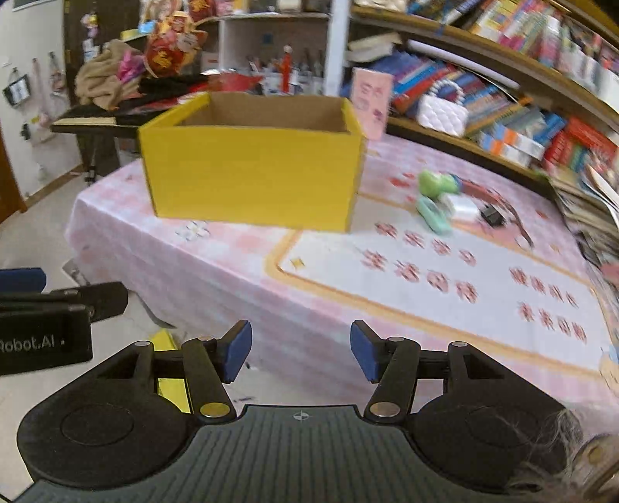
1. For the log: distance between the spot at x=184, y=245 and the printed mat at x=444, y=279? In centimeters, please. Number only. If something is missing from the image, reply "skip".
28.6
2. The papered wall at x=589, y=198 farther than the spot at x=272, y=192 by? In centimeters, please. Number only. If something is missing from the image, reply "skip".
skip
